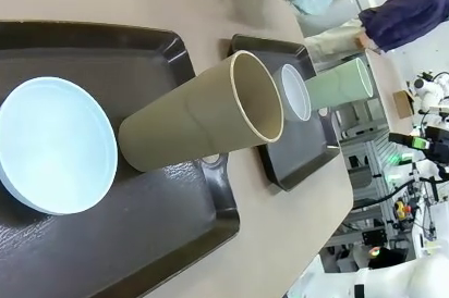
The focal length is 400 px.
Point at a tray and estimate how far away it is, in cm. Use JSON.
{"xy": [17, 278], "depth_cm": 29.8}
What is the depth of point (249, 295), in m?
0.567
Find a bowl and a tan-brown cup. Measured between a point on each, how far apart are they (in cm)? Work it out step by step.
Bowl: pixel (52, 143), depth ≈ 30.9 cm
Tan-brown cup: pixel (223, 112), depth ≈ 32.1 cm
Difference across the image ≈ 14.5 cm
Depth difference = 32.1 - 30.9 = 1.2 cm
Total distance = √(difference across the image² + depth difference²) = √(14.5² + 1.2²) = 14.5 cm
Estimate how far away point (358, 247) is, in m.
2.929
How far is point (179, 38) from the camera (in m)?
0.501
